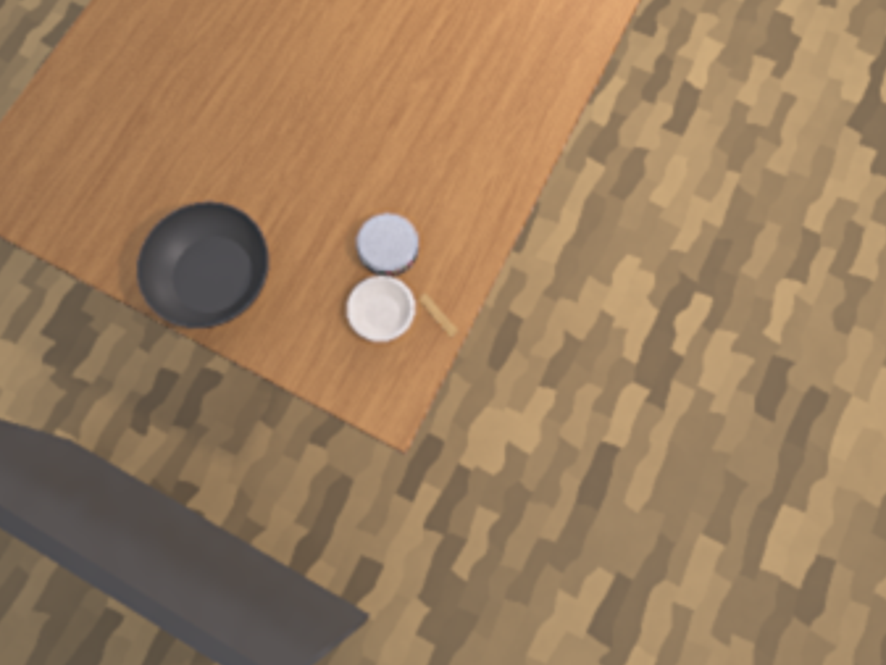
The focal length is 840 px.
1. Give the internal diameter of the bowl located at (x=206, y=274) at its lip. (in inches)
7
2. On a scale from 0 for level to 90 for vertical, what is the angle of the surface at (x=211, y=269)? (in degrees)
0
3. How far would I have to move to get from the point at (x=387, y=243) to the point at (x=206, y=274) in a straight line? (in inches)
10
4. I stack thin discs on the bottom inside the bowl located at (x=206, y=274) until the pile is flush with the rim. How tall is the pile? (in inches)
2
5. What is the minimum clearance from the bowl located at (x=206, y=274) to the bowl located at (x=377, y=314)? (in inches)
4
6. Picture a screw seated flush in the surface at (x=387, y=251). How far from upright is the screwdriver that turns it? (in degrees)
1
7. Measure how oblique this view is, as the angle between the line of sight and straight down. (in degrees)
14
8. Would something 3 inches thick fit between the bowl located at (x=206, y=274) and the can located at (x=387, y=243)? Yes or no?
yes
